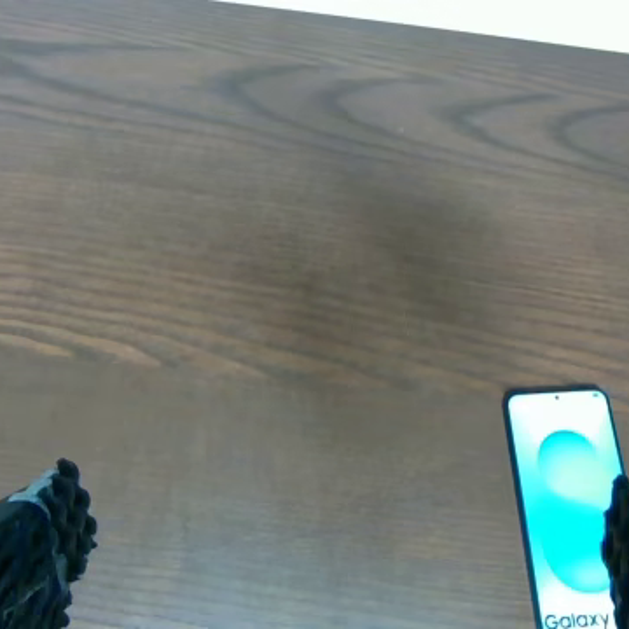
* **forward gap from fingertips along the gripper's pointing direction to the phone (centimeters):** 23.0
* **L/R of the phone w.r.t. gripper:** right
